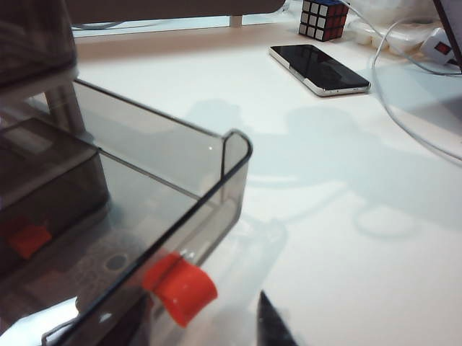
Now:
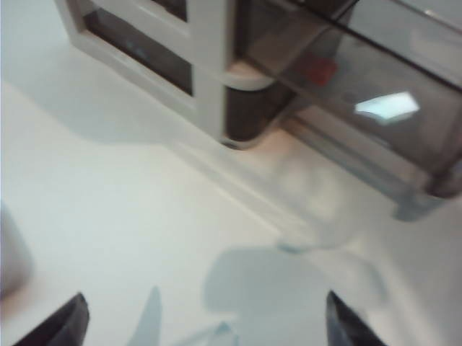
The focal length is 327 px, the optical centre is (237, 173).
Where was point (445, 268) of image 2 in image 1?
out of view
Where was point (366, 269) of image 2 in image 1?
out of view
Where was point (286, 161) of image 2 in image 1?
out of view
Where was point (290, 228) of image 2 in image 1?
out of view
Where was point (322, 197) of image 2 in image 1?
out of view
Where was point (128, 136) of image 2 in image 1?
out of view
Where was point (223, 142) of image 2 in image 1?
out of view
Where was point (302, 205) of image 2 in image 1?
out of view
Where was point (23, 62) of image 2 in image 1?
out of view
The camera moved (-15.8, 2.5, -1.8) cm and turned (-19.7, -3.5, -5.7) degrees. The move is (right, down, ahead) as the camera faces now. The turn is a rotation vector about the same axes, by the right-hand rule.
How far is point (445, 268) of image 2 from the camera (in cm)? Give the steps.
Same point in image 1: out of view, so can't triangulate
Depth ≈ 17.0 cm
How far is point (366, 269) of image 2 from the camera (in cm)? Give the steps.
Same point in image 1: out of view, so can't triangulate
Depth ≈ 16.7 cm
